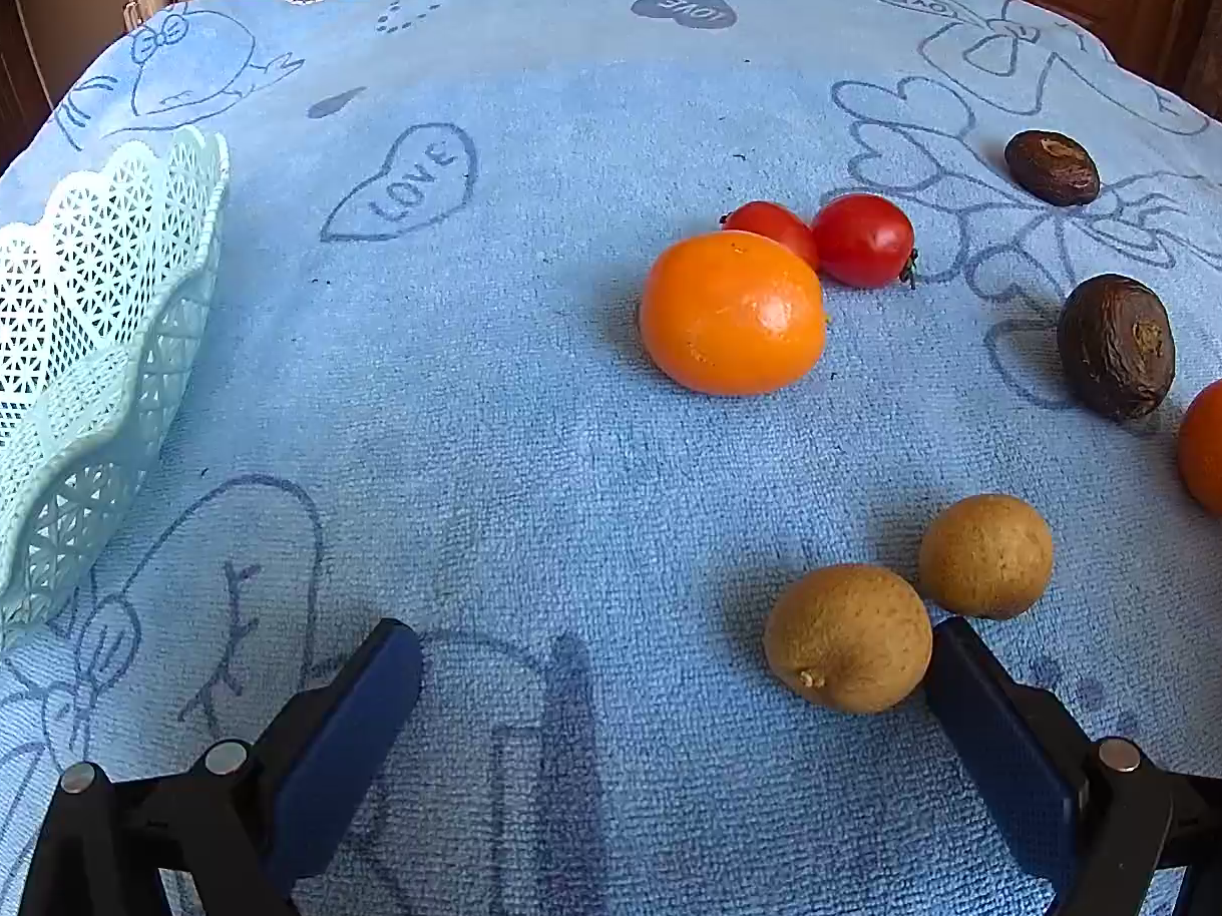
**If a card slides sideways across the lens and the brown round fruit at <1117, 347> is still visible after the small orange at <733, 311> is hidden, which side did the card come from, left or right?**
left

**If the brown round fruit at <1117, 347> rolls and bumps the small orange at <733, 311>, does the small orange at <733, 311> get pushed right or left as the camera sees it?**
left

